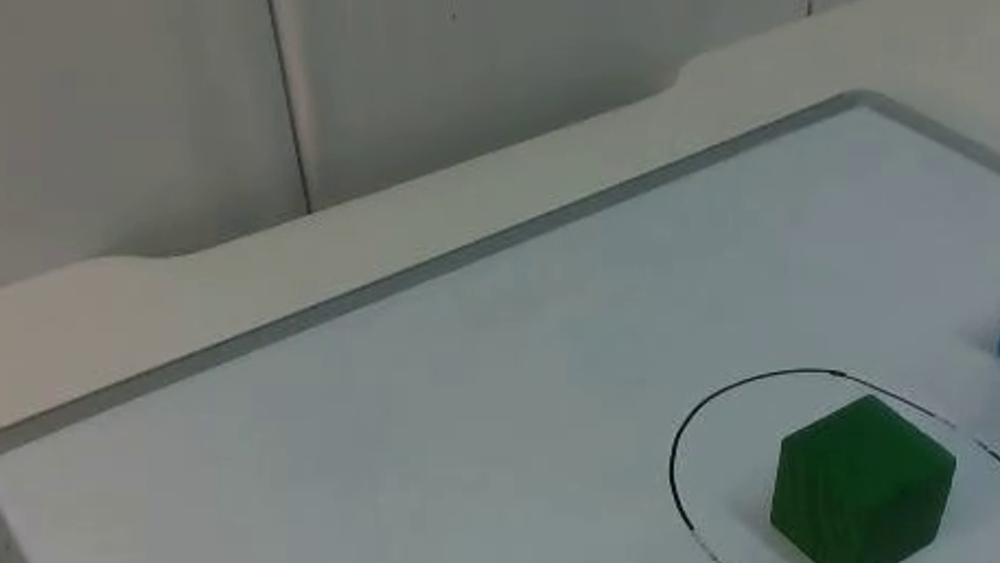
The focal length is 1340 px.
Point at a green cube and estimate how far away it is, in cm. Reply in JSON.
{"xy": [861, 476], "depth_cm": 50.5}
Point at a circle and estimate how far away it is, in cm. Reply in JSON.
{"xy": [729, 437], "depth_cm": 60.1}
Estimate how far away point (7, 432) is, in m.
0.615
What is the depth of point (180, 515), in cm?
57.2
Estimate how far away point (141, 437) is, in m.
0.611
